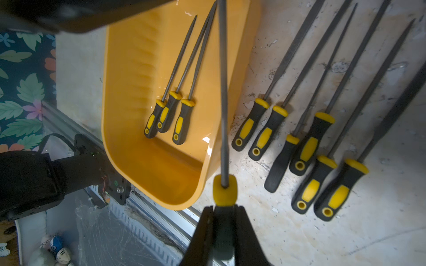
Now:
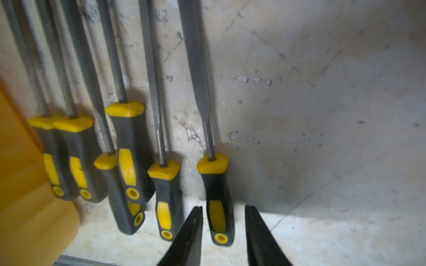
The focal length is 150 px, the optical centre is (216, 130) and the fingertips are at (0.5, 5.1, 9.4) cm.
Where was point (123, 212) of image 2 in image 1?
[279, 174]
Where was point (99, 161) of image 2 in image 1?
[289, 137]
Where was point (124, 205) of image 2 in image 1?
[283, 169]
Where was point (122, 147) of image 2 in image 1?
[313, 136]
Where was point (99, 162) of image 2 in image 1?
[290, 138]
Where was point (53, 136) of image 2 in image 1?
[264, 112]
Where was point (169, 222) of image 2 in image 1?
[311, 197]
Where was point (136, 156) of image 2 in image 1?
[317, 145]
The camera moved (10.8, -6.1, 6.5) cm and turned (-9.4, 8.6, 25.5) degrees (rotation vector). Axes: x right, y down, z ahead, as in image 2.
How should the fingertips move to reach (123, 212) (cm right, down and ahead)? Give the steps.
Match in image 1: (279, 174)
Lens distortion: small
Corrected for the turn = (279, 174) rotated by (9.4, -8.6, -25.5) degrees = (260, 123)
Shift in x = 260 − 123 = 137 px
Pixels from centre = 260 − 216 = 44 px
Depth = (focal length × move right − pixels from centre × move ahead) / shift = (150 × 10.8 − 44 × 6.5) / 137 = (1620 − 286) / 137 = 1334 / 137 = 9.7 cm
Right of the camera ≈ -6.1 cm
Down from the camera ≈ 5.0 cm
Offset = (right, down, depth) − fingertips = (-6.1, 5.0, 9.7) − (0.5, 5.1, 9.4) = (-6.6, -0.1, 0.3) cm
Would closing now pinch that exact spot? no
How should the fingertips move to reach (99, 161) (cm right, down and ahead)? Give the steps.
Match in image 1: (289, 137)
Lens distortion: small
Corrected for the turn = (289, 137) rotated by (9.4, -8.6, -25.5) degrees = (256, 87)
Shift in x = 256 − 99 = 157 px
Pixels from centre = 256 − 216 = 40 px
Depth = (focal length × move right − pixels from centre × move ahead) / shift = (150 × 10.8 − 40 × 6.5) / 157 = (1620 − 260) / 157 = 1360 / 157 = 8.7 cm
Right of the camera ≈ -6.9 cm
Down from the camera ≈ 1.6 cm
Offset = (right, down, depth) − fingertips = (-6.9, 1.6, 8.7) − (0.5, 5.1, 9.4) = (-7.4, -3.5, -0.7) cm
Would closing now pinch that exact spot? no
